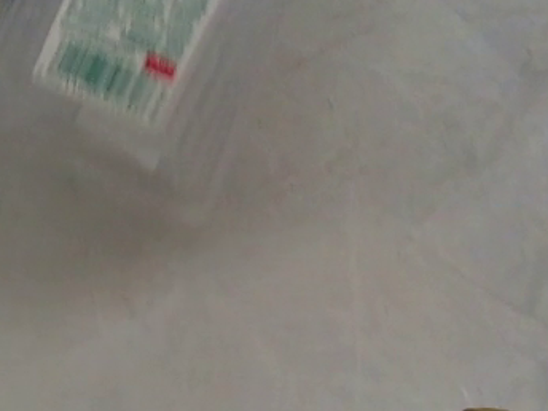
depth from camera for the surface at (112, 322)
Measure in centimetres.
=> 17.1
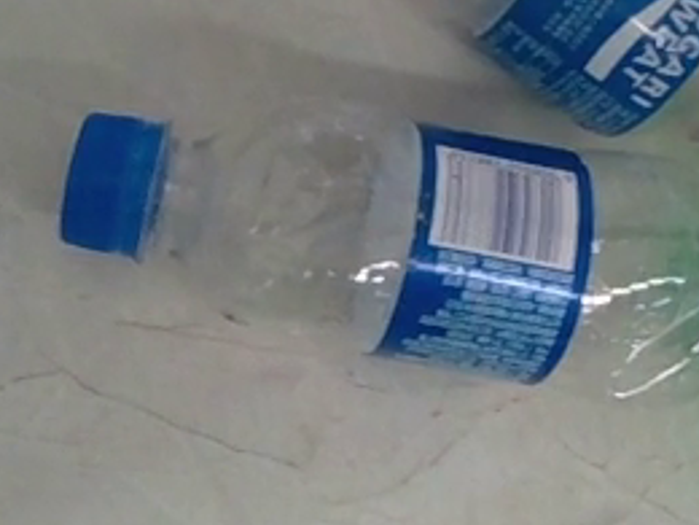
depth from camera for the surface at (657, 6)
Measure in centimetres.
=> 24.3
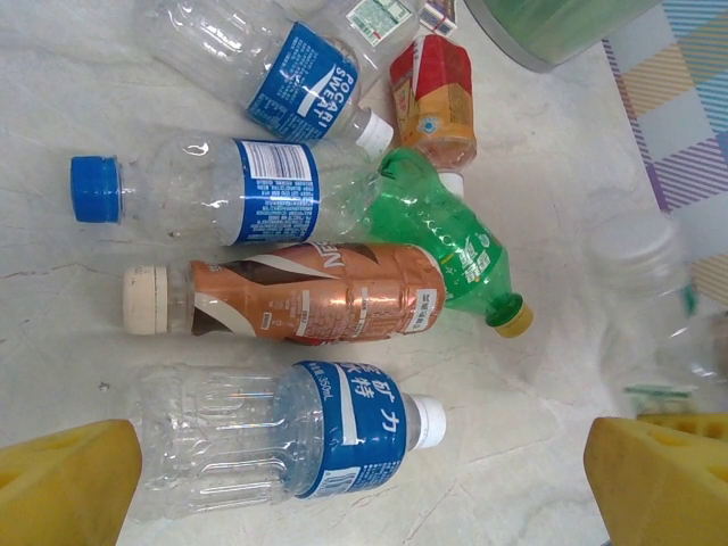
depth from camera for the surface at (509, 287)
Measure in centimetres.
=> 32.2
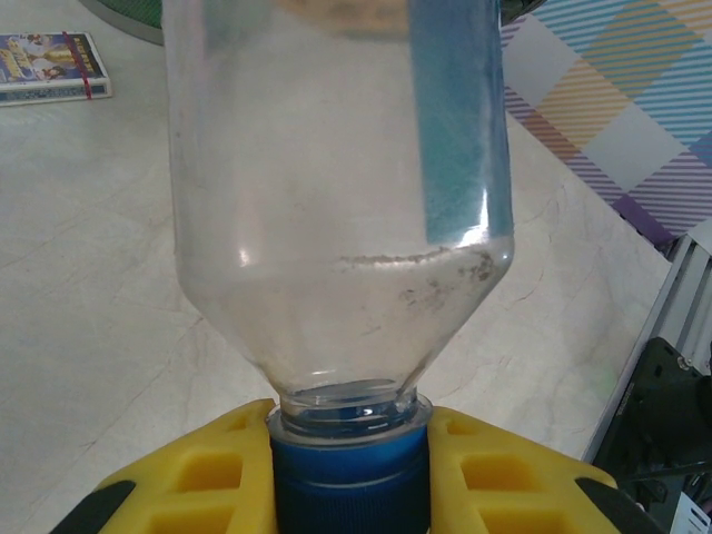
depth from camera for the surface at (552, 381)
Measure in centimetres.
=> 38.3
